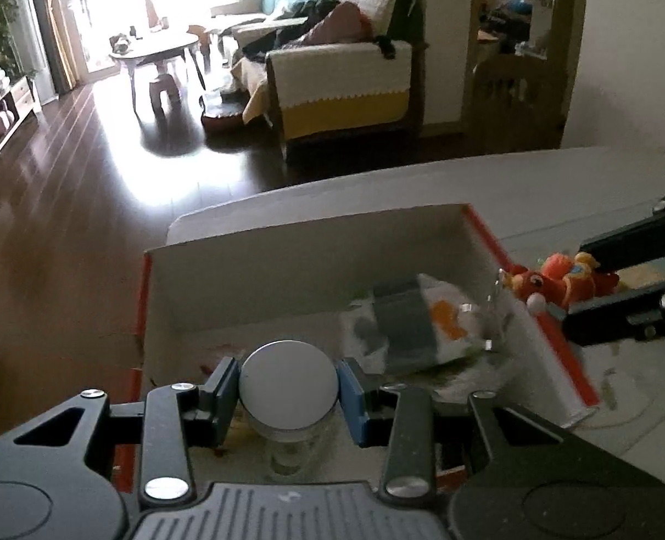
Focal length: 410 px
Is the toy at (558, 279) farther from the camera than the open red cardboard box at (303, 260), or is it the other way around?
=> open red cardboard box
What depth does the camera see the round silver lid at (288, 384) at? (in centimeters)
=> 14.3
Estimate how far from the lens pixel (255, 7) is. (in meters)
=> 3.767
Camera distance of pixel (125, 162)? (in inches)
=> 86.8
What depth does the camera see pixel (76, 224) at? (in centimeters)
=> 177.7
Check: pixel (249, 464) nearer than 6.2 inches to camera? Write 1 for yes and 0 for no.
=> 0
